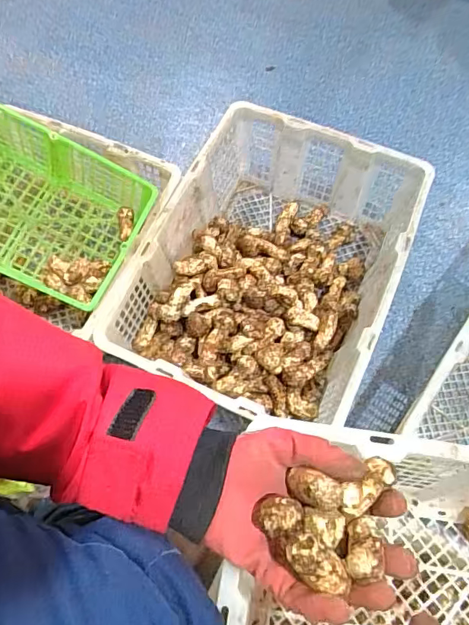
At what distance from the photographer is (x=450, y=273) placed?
2.725 ft

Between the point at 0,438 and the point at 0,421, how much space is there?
0.034 feet

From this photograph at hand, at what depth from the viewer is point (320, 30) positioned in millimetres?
1083

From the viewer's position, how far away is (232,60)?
1040 millimetres

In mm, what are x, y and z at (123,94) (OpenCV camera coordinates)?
(-237, -464, 982)

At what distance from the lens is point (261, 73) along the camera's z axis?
101.8cm

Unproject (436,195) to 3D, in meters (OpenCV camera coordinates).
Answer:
(0.386, -0.224, 0.885)

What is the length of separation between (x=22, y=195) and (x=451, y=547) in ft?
2.480

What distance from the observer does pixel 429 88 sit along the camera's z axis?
1015 millimetres

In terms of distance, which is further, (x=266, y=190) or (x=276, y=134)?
(x=266, y=190)

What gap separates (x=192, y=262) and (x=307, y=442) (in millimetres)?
462

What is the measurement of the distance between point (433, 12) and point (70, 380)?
1.217 m

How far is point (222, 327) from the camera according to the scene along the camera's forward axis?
2.212ft

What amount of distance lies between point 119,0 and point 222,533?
126.4 centimetres

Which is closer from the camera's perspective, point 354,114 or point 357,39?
point 354,114

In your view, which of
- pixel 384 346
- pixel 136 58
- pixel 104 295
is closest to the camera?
pixel 104 295

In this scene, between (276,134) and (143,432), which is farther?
(276,134)

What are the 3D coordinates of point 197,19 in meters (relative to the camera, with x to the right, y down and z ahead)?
(-0.086, -0.691, 1.089)

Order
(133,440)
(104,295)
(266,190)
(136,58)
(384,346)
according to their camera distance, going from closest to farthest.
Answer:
(133,440) → (104,295) → (384,346) → (266,190) → (136,58)

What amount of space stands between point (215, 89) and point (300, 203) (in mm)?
340

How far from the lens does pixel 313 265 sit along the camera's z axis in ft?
2.589

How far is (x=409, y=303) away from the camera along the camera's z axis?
2.640ft

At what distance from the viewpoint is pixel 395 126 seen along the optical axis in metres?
0.972
